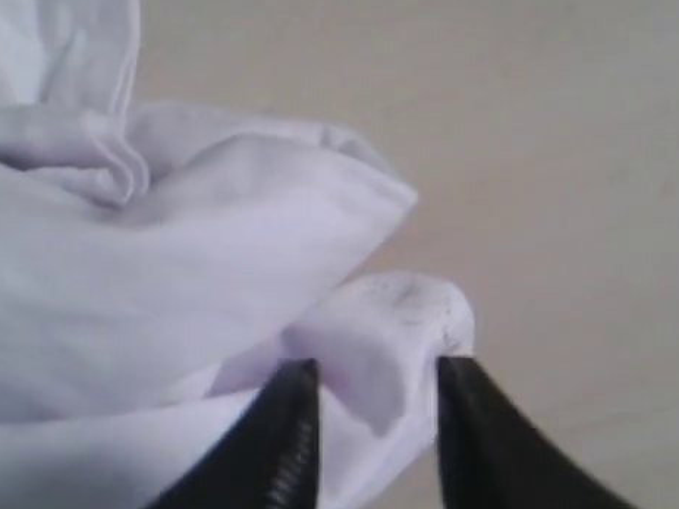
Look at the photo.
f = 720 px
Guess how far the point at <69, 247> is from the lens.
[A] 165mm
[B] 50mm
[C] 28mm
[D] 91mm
A
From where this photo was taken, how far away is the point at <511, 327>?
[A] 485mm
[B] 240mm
B
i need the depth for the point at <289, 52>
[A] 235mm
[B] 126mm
A
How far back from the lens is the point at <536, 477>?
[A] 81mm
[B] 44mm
A
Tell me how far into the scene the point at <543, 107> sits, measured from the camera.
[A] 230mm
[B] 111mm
A
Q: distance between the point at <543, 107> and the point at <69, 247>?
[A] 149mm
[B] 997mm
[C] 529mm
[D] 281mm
A
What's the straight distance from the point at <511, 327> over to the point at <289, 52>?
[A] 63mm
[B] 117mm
B
